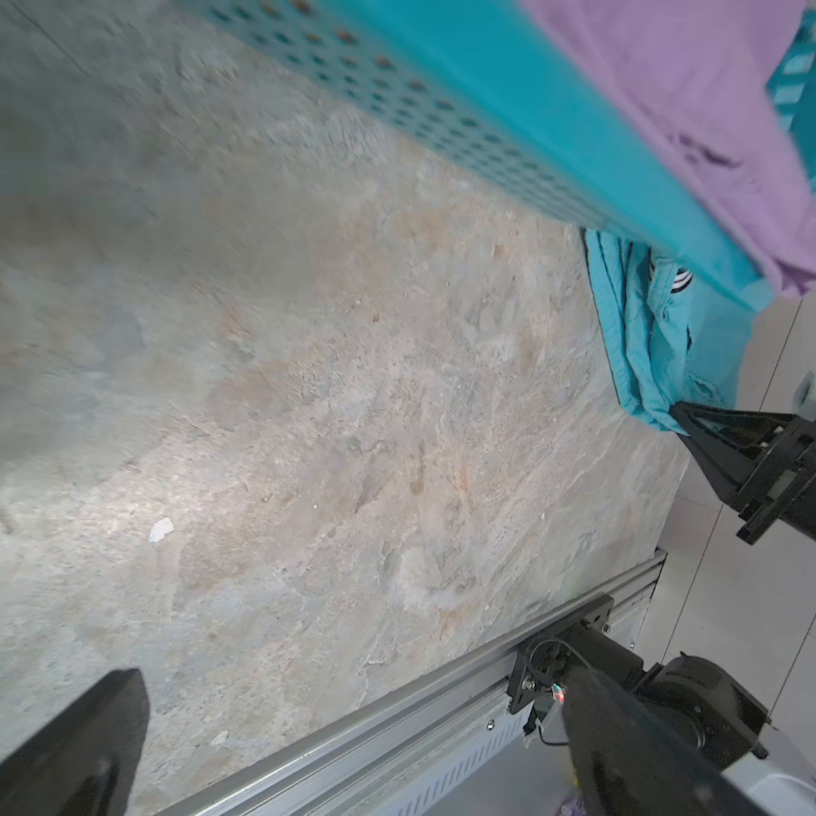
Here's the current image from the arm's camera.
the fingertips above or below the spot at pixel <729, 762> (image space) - above
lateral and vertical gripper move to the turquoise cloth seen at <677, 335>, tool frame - right 24.6 cm / down 2.5 cm
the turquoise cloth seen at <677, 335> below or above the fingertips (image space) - above
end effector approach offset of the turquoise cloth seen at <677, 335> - 28.6 cm
